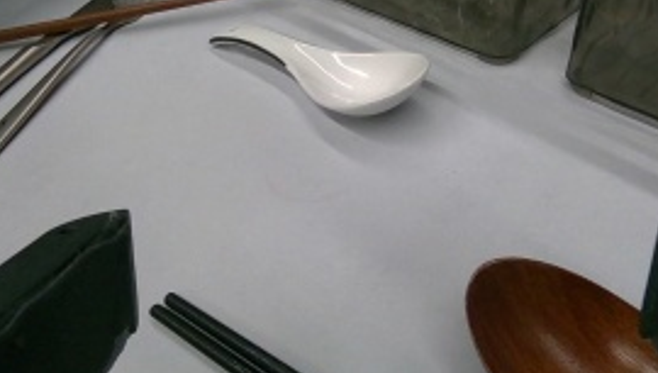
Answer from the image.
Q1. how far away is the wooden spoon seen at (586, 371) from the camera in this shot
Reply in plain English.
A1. About 12.7cm.

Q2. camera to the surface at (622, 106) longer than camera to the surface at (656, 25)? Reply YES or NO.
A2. YES

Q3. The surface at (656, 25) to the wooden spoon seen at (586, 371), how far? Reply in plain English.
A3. It's about 11.5cm.

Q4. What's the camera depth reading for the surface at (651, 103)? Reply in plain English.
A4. Around 18.7cm.

